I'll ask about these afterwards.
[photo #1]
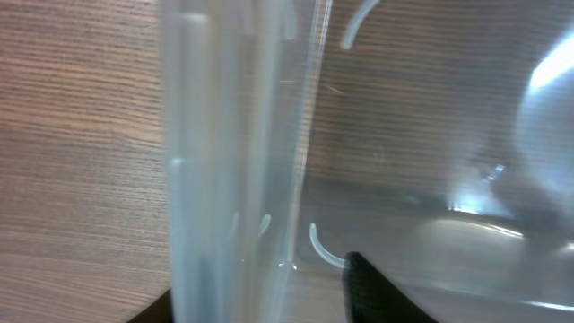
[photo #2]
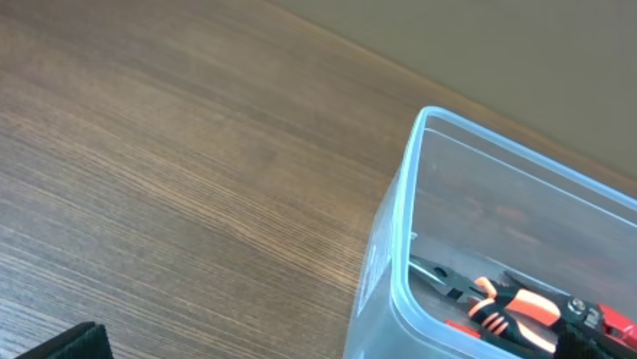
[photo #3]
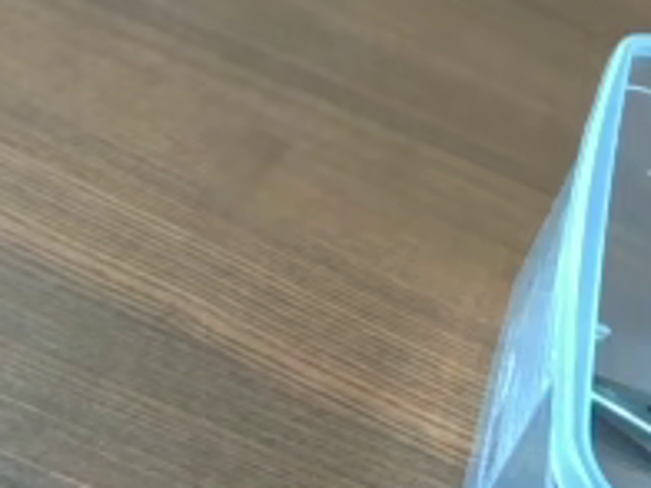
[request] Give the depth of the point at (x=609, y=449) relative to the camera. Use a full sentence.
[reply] In camera coordinates, the point at (x=609, y=449) has a depth of 33.2 cm.
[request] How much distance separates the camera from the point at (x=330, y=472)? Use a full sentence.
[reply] The point at (x=330, y=472) lies at roughly 29.5 cm from the camera.
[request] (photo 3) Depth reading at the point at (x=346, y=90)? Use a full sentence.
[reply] In camera coordinates, the point at (x=346, y=90) has a depth of 42.5 cm.
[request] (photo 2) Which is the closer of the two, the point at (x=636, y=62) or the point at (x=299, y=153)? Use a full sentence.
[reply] Of the point at (x=636, y=62) and the point at (x=299, y=153), the one in front from the camera's view is the point at (x=299, y=153).
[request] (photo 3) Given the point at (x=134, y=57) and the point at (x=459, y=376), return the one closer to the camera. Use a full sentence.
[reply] Between the point at (x=134, y=57) and the point at (x=459, y=376), the one more in the foreground is the point at (x=459, y=376).
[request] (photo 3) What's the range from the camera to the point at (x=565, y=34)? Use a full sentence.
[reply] Looking through the camera, the point at (x=565, y=34) is about 51.8 cm away.
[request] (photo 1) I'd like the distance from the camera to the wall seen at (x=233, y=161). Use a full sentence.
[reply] The distance from the camera to the wall seen at (x=233, y=161) is 14.8 cm.
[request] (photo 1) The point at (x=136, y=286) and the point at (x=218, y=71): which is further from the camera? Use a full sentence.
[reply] Comparing how far the point at (x=136, y=286) and the point at (x=218, y=71) are from the camera, the farther is the point at (x=136, y=286).
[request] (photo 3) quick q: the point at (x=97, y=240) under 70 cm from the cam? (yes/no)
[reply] Yes.
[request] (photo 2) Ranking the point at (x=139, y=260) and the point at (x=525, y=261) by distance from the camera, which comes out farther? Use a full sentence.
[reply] Comparing the point at (x=525, y=261) and the point at (x=139, y=260), the more distant object is the point at (x=525, y=261).
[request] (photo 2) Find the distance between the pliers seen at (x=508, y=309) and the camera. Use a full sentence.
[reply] The distance from the camera to the pliers seen at (x=508, y=309) is 33.6 cm.
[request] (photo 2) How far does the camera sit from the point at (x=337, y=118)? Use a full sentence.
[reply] The camera sees the point at (x=337, y=118) at a depth of 46.2 cm.
